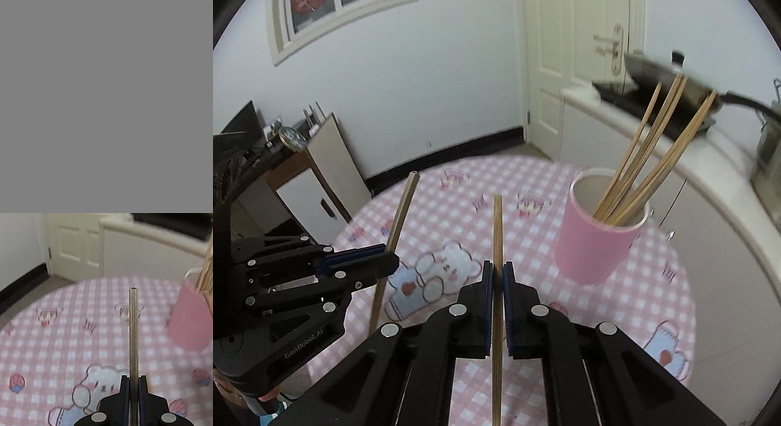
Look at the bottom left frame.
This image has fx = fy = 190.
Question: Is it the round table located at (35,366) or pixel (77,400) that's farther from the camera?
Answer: The round table located at (35,366).

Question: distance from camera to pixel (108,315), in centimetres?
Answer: It's 33.7 cm away.

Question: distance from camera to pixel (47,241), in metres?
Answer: Depth: 1.526 m.

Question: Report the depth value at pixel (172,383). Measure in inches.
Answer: About 9.4 in from the camera.

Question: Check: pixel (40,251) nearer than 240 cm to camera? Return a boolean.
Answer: True

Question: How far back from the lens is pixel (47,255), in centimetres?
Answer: 162.8 cm.

